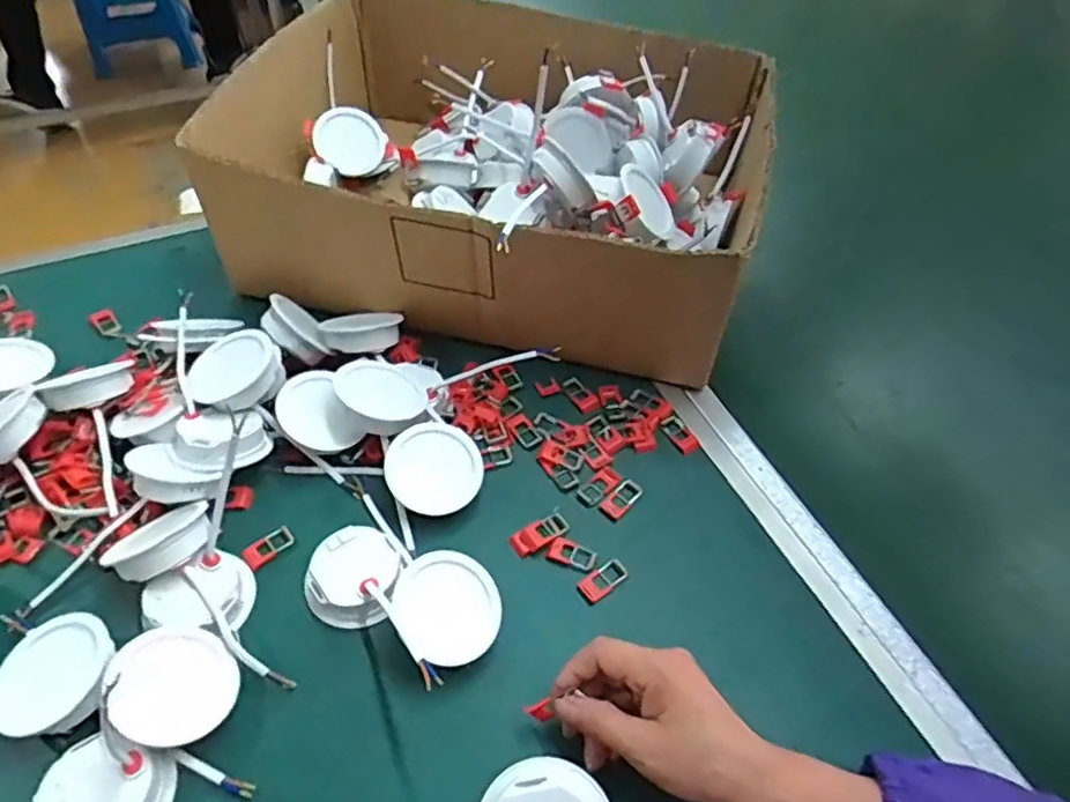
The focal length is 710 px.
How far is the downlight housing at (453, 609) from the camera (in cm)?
47.5
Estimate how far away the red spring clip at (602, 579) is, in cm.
51.2
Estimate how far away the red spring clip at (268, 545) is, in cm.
52.3
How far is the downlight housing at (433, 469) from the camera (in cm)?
54.8
